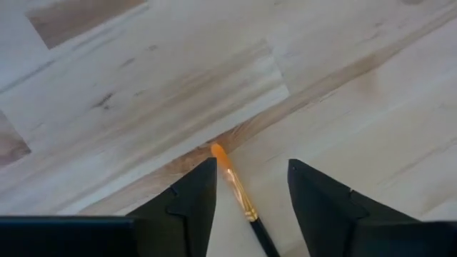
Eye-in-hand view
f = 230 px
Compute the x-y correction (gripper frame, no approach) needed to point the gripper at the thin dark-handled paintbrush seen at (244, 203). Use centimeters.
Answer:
0.1 centimeters to the left, then 4.2 centimeters down.
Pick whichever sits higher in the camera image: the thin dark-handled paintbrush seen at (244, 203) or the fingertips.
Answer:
The fingertips.
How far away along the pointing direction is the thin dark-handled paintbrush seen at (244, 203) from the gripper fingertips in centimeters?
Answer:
3.0 centimeters.
